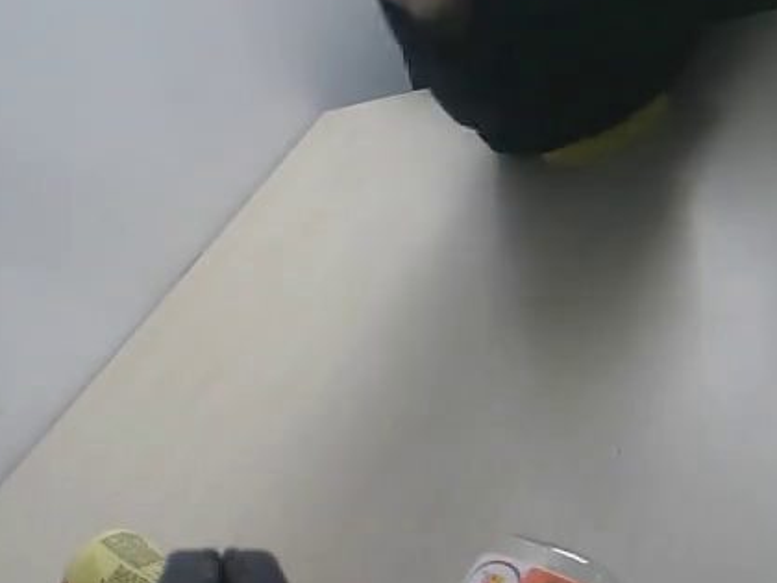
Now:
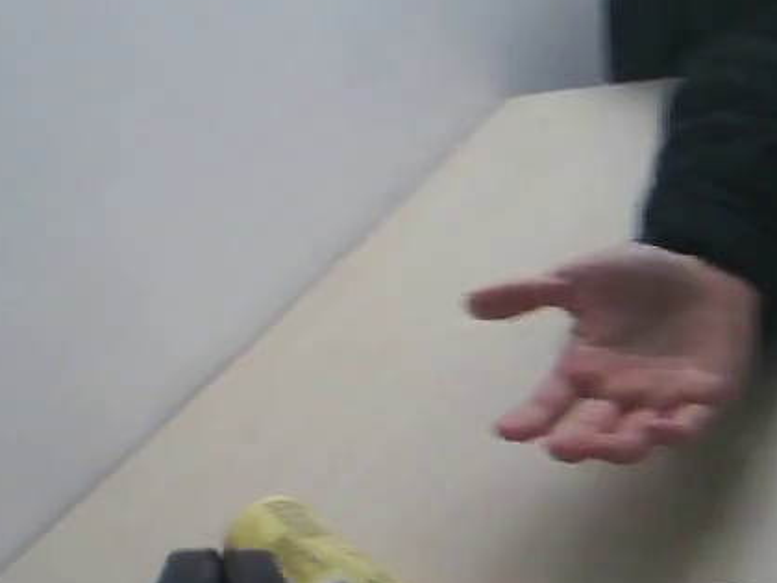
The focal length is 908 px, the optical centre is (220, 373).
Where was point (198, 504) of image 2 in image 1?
[44, 550]
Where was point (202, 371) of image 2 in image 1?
[39, 417]
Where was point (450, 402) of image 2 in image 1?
[275, 411]
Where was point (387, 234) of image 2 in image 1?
[208, 260]
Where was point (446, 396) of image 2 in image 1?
[271, 406]
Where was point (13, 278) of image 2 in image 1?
out of view
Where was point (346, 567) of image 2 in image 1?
out of view
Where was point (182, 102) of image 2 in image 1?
out of view
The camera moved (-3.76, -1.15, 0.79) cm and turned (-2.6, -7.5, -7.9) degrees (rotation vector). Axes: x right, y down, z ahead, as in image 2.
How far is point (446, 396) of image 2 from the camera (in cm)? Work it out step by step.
In image 1: (271, 406)
Lens distortion: small
Without the rotation = (271, 406) rotated by (2.6, 7.5, 7.9) degrees = (389, 380)
Disparity in x = 389 − 446 = -57 px
Pixels from centre = 389 − 220 = 169 px
Depth = (focal length × move right − pixels from centre × move ahead) / disparity = (908 × (-3.76) − 169 × 0.79) / (-57) = (-3414.08 − 133.51) / (-57) = -3547.59 / (-57) = 62.2 cm
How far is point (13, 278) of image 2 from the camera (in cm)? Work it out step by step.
In image 1: out of view, so can't triangulate
Depth ≈ 67.5 cm
